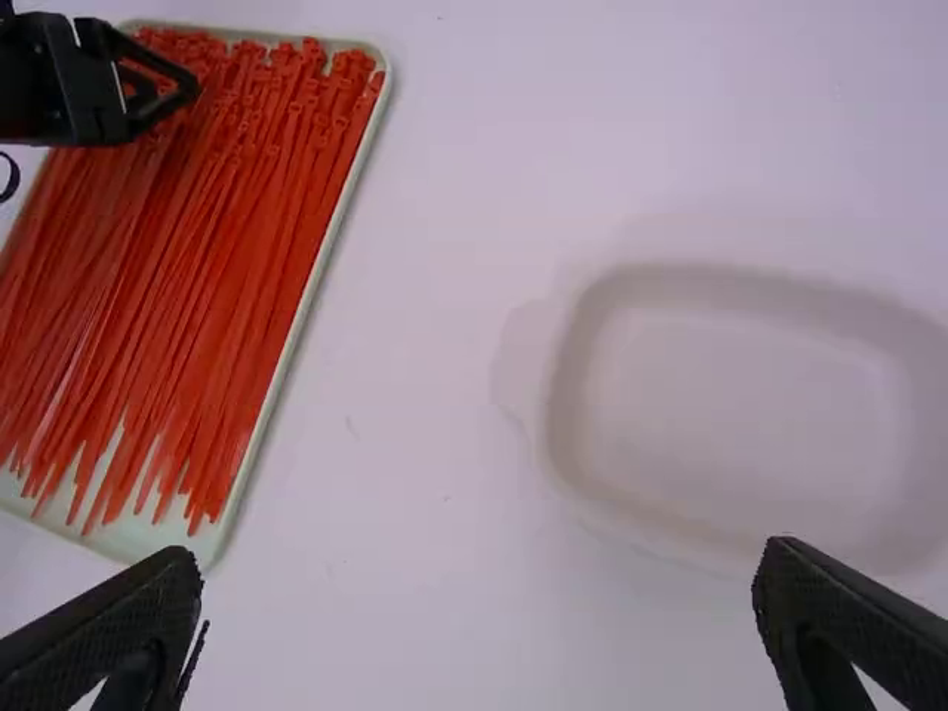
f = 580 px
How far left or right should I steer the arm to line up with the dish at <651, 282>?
9.0 cm right to line up with the dish at <651, 282>.
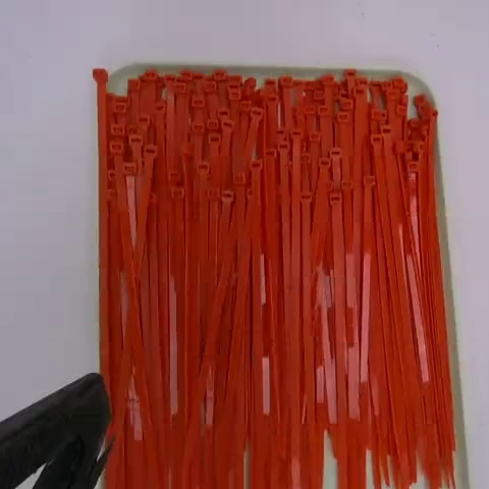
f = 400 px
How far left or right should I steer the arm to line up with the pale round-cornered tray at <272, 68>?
2.3 cm left to line up with the pale round-cornered tray at <272, 68>.
